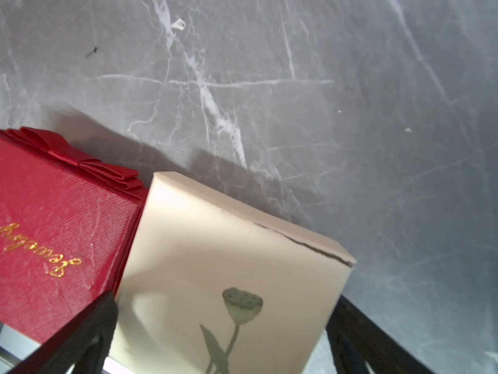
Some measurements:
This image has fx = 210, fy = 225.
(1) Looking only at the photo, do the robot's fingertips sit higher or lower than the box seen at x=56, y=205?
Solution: lower
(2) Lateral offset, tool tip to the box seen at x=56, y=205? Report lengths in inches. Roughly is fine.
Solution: 3 inches left
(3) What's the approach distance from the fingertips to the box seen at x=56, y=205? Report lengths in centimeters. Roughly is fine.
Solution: ~2 centimeters
